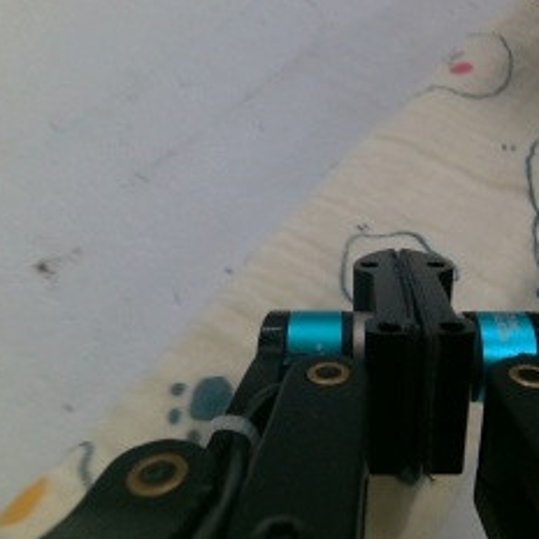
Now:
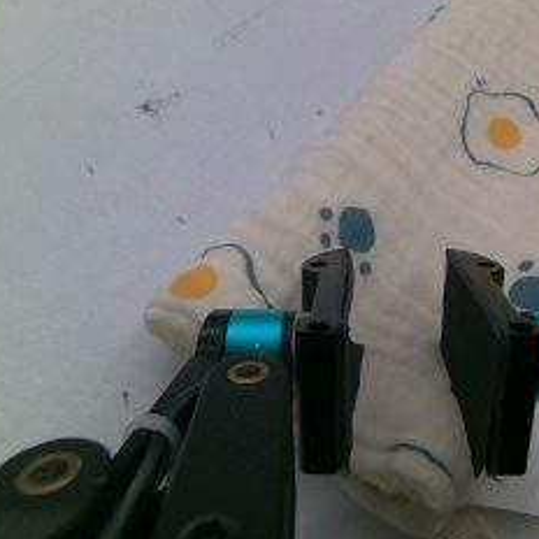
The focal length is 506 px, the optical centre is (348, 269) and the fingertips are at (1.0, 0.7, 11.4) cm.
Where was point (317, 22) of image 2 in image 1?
[234, 161]
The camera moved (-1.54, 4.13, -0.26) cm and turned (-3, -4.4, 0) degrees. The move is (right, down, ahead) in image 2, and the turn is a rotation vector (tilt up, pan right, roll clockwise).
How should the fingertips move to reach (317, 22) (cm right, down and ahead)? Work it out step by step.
Same point in image 1: (234, 161)
Lens distortion: small
Without the rotation = (234, 161) rotated by (3, 4.4, 0) degrees = (273, 135)
Disparity in y = 135 − 22 = 113 px
Pixels from centre = 135 − 269 = -134 px
Depth = (focal length × move down − pixels from centre × move ahead) / disparity = (506 × 4.13 − (-134) × (-0.26)) / 113 = (2089.78 − 34.84) / 113 = 2054.94 / 113 = 18.2 cm
Right of the camera = (x − centre x) × depth / focal length = (317 − 348) × 18.2 / 506 = -1.1 cm
Down from the camera = (y − centre y) × depth / focal length = (22 − 269) × 18.2 / 506 = -8.9 cm
Offset = (right, down, depth) − fingertips = (-1.1, -8.9, 18.2) − (1.0, 0.7, 11.4) = (-2.1, -9.6, 6.8) cm
Between the fingers? no
